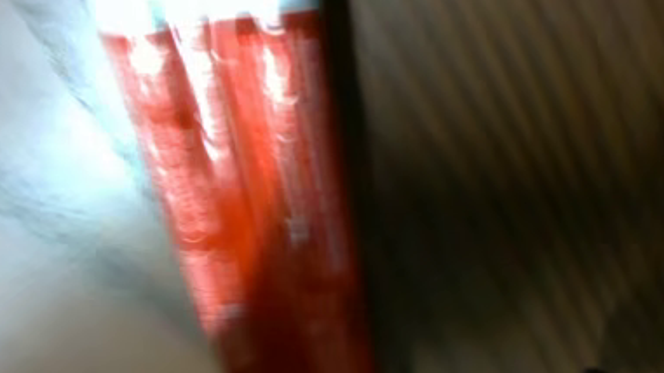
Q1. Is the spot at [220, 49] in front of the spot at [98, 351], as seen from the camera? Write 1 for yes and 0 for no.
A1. 1

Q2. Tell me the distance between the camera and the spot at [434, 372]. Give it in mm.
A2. Depth: 104 mm.

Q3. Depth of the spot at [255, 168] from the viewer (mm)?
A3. Around 81 mm.

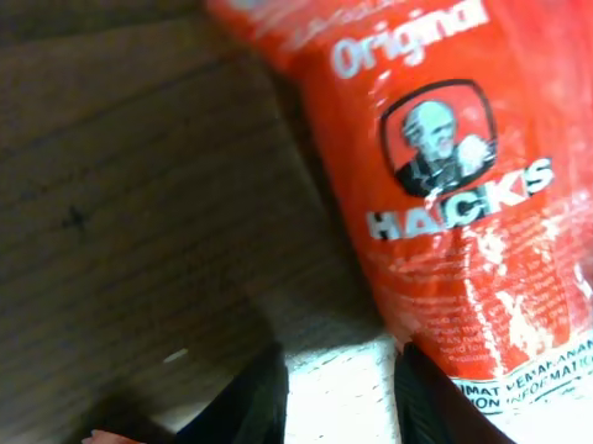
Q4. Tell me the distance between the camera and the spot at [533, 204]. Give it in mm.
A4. Depth: 66 mm.

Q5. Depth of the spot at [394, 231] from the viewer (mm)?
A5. Around 69 mm.

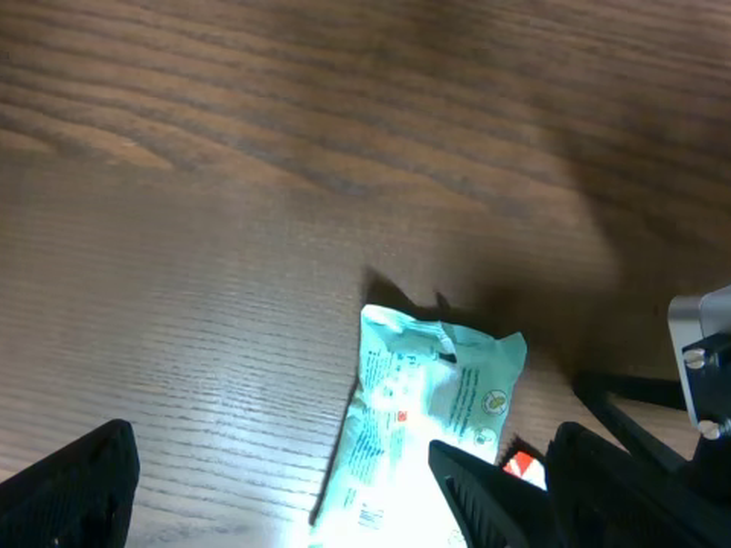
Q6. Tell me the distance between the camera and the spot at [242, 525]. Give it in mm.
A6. Depth: 261 mm.

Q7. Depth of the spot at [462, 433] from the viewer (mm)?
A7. Around 239 mm.

